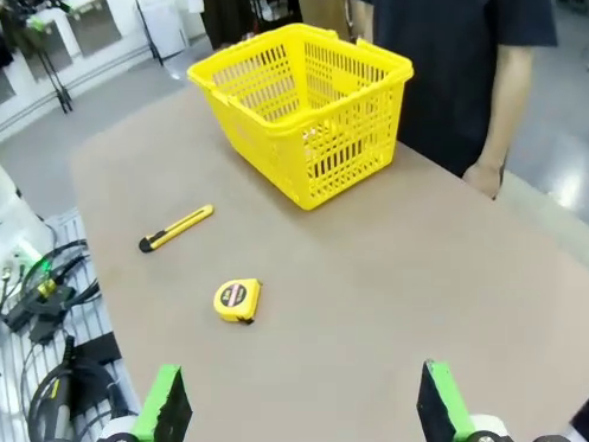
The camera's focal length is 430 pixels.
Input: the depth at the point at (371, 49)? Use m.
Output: Around 0.659 m.
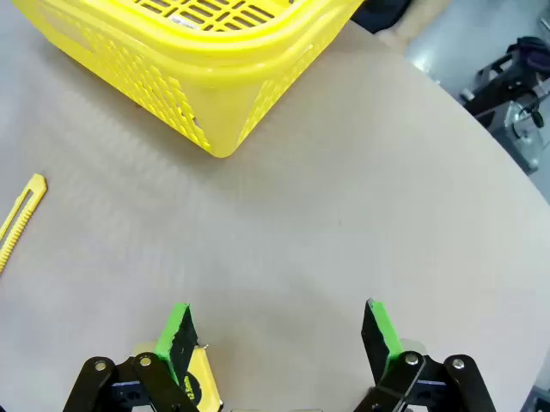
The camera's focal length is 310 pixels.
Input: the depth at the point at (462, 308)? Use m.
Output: Around 0.271 m.
